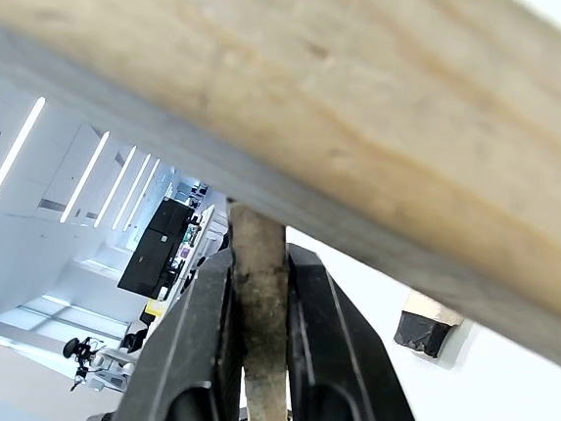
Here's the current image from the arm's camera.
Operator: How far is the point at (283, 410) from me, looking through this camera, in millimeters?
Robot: The depth is 87 mm.
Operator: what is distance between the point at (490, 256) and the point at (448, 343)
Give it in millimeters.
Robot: I get 199 mm.
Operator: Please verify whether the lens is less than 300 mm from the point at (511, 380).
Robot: yep
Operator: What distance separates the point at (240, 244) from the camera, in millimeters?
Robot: Roughly 67 mm.
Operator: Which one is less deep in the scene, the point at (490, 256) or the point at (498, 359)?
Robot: the point at (490, 256)
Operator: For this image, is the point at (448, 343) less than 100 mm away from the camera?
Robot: nope
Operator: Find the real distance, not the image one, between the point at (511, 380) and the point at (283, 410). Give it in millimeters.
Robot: About 153 mm, straight-line.
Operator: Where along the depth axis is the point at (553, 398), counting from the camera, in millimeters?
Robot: I'd say 144 mm.
